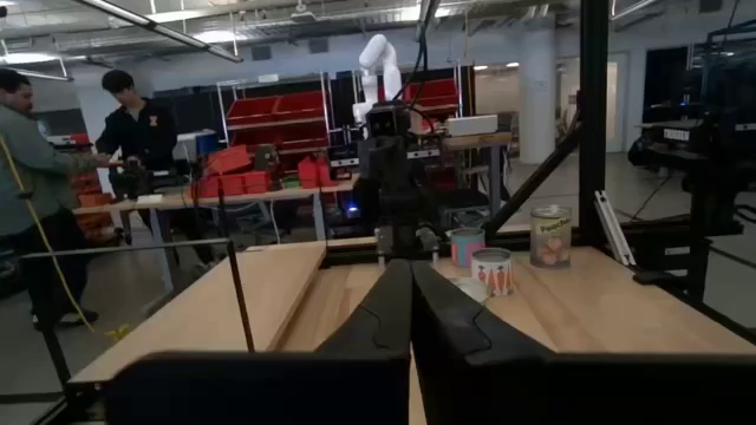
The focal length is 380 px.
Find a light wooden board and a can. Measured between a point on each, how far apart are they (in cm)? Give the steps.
Light wooden board: at (195, 324), depth: about 49.1 cm
Can: at (549, 217), depth: about 64.6 cm
Difference in the image plane: about 54.3 cm
Depth difference = 64.6 - 49.1 = 15.5 cm
Straight-line distance = sqrt(difference in the image plane^2 + depth difference^2) = sqrt(54.3^2 + 15.5^2) = 56.5 cm
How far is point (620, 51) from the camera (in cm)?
390.6
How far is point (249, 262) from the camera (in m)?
0.715
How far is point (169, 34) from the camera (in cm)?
398.1
